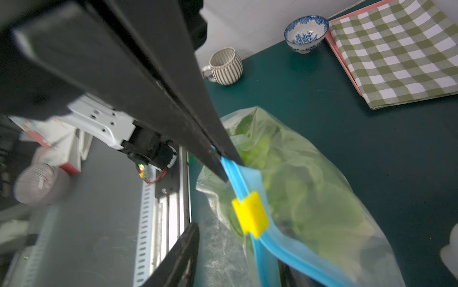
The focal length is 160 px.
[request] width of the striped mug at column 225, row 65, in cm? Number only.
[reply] 11.6
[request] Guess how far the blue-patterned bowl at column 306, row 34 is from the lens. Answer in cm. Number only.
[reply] 50.4
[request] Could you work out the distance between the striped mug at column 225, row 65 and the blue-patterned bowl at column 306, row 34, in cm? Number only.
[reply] 27.0
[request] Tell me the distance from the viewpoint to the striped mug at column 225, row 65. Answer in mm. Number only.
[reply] 493
